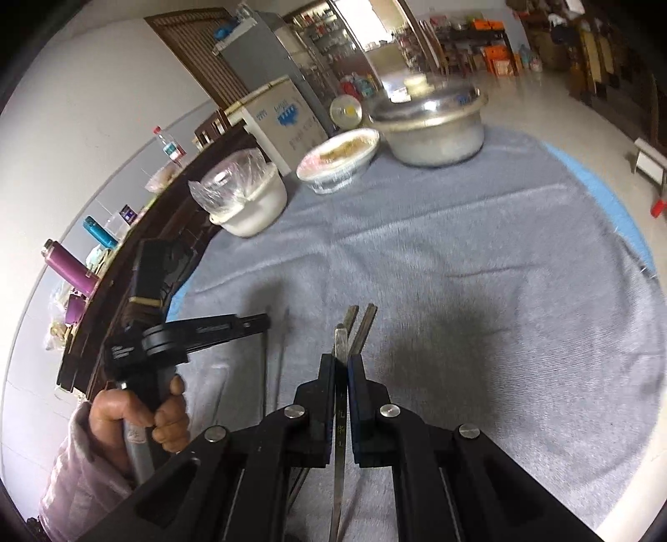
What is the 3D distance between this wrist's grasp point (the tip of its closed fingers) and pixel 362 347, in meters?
0.121

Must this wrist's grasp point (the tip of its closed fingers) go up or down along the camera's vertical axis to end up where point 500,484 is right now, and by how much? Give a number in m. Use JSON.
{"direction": "down", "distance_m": 0.018}

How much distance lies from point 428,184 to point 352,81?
13.348 ft

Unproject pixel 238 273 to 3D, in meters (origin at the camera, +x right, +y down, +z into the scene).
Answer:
(-0.185, -0.039, 0.451)

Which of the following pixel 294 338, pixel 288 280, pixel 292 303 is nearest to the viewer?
pixel 294 338

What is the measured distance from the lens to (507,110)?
411 mm

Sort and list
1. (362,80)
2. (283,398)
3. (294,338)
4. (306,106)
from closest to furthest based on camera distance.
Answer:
(283,398) < (294,338) < (306,106) < (362,80)

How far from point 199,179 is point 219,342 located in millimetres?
642

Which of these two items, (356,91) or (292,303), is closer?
(292,303)

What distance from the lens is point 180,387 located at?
172mm

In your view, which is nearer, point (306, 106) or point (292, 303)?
point (292, 303)

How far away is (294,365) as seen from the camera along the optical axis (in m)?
0.277

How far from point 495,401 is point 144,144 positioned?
2140 millimetres

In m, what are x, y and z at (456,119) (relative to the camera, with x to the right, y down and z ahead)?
(0.167, -0.245, 0.270)

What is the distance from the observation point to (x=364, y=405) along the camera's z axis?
0.085 m

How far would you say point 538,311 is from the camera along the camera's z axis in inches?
7.09

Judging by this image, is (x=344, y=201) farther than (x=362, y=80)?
No

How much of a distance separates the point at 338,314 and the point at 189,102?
2.452 metres

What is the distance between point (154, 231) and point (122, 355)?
0.509m

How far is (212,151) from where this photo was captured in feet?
2.116

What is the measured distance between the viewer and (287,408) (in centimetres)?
8.4

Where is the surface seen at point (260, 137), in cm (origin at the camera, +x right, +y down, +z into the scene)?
(-52.0, -104.9, 142.9)

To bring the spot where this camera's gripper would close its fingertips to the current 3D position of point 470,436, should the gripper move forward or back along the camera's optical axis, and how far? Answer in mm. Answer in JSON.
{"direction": "back", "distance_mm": 65}

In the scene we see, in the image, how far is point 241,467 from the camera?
0.065 meters

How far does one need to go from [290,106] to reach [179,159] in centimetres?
147.1

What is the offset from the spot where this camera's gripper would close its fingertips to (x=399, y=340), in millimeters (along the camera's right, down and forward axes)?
(57, 7, 107)

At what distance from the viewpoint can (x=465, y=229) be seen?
10.54 inches
